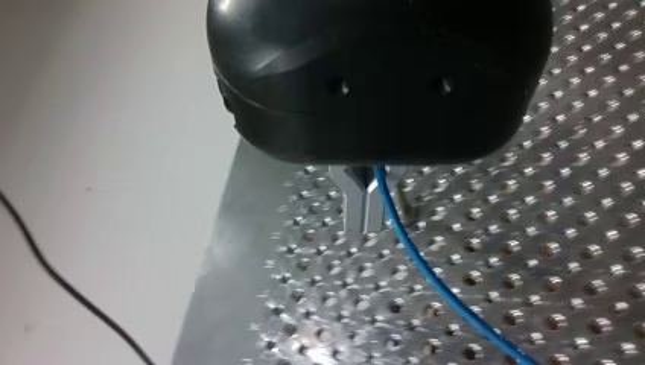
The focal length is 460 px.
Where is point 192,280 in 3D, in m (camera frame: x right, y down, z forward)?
(-0.091, 0.059, 0.313)

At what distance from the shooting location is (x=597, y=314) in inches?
9.12

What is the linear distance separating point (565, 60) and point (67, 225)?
0.390 m

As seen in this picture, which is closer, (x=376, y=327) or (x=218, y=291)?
(x=376, y=327)

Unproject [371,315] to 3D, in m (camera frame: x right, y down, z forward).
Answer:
(0.026, 0.069, 0.262)

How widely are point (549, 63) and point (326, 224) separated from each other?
0.188 m

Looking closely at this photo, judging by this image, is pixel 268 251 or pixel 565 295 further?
pixel 268 251

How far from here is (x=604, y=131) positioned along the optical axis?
28.0 cm

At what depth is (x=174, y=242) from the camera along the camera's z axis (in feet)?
1.090

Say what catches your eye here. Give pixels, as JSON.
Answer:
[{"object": "blue cable", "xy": [417, 259]}]

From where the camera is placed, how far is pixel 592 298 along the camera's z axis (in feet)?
0.773

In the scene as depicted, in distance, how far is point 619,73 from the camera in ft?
0.977

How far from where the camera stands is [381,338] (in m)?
0.254

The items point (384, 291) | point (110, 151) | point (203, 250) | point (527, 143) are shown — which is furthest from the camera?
point (110, 151)

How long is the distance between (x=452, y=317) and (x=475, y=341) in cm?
1.6

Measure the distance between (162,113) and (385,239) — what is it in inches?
9.34

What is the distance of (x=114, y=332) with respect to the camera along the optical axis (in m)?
0.316

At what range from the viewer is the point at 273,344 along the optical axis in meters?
0.269
